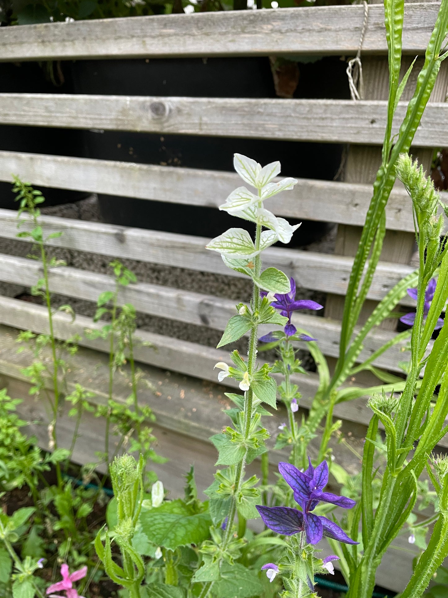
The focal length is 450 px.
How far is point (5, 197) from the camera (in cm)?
101.3
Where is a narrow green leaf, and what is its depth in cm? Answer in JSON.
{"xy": [273, 281], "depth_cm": 26.7}
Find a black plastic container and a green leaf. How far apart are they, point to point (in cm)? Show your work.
Black plastic container: pixel (199, 146), depth ≈ 78.9 cm
Green leaf: pixel (174, 525), depth ≈ 39.3 cm
Difference in the image plane ≈ 46.5 cm
Depth difference = 78.9 − 39.3 = 39.6 cm
Distance = √(difference in the image plane² + depth difference²) = √(46.5² + 39.6²) = 61.1 cm
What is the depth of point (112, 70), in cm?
78.7
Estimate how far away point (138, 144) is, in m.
0.814
